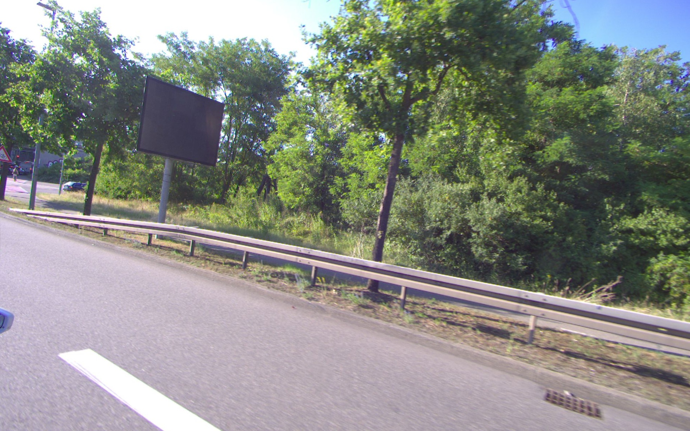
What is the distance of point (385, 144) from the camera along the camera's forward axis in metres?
7.26

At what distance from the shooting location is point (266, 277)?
25.4ft

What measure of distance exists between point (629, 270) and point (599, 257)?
101 centimetres

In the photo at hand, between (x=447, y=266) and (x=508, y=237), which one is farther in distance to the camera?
(x=447, y=266)

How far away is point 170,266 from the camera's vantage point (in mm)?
8187

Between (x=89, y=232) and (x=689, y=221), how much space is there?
1863 cm

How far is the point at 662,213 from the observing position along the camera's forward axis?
10.3 metres

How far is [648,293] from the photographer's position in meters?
9.21

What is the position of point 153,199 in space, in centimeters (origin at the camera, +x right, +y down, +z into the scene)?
(-1620, -208, 2973)

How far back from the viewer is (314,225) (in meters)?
17.6

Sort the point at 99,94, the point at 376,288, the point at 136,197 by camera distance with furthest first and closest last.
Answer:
the point at 136,197, the point at 99,94, the point at 376,288

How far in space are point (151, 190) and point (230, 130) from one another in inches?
376

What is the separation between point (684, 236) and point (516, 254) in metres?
4.49

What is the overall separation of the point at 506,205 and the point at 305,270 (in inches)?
253

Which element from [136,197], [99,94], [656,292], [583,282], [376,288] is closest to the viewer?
[376,288]

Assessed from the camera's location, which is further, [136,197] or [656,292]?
[136,197]

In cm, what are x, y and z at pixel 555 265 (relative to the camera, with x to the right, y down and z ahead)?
(599, 112, 1019)

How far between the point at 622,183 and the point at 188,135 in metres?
17.0

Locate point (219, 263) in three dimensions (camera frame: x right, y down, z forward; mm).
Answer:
(-3126, 912, 8749)

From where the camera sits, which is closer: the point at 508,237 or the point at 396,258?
the point at 508,237

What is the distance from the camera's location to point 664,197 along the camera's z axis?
1117 centimetres

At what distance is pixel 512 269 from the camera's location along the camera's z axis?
10.5 metres

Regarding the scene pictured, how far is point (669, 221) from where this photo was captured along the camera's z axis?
9.92 m
